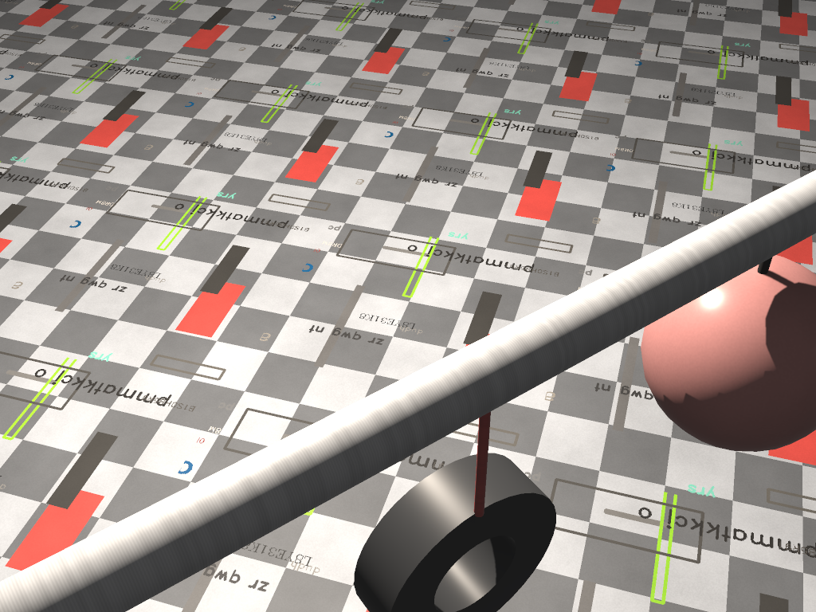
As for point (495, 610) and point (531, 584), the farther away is point (531, 584).
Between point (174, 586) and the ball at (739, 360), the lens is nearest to the ball at (739, 360).
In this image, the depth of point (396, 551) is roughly 0.275 m.
